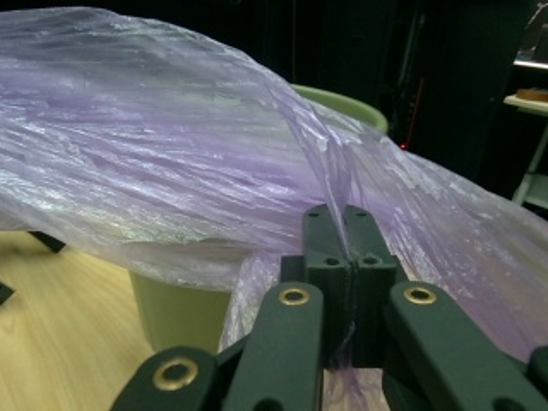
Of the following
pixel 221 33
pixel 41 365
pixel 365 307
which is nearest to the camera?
pixel 365 307

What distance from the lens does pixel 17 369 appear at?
0.292 m

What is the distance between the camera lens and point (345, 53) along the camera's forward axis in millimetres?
1590

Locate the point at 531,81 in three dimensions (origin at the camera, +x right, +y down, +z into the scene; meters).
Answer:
(1.089, -0.525, 1.484)

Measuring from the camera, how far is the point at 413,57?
6.328 ft

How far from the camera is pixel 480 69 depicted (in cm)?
152.8

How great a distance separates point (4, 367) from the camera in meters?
0.293

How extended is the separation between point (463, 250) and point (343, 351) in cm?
8.6

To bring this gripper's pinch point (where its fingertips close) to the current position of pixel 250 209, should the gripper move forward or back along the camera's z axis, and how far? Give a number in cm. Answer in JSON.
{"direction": "forward", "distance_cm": 3.0}

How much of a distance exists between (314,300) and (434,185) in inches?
4.61

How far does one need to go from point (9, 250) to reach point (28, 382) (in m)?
0.196

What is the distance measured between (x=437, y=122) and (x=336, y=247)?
195.3cm

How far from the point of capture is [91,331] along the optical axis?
1.073 ft

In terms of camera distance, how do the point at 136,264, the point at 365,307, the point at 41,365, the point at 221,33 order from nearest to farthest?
the point at 365,307
the point at 136,264
the point at 41,365
the point at 221,33

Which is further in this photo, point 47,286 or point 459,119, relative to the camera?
point 459,119

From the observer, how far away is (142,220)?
143 mm

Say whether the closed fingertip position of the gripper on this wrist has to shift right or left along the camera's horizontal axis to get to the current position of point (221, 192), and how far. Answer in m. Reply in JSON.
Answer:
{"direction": "left", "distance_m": 0.038}

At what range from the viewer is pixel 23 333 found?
324mm

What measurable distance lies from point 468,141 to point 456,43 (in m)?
0.465

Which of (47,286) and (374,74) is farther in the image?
(374,74)

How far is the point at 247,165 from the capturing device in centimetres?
16.2

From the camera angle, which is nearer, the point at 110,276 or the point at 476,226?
the point at 476,226

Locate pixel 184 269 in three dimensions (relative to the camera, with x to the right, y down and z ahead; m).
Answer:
(-0.032, 0.023, 0.136)

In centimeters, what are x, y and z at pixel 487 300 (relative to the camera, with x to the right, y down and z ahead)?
(7.6, 3.4, 12.7)

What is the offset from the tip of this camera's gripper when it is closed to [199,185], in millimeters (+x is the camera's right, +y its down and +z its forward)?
(-47, -15, 42)

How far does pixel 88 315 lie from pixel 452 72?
182.4cm

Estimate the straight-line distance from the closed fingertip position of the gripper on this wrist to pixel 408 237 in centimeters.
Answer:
4.6
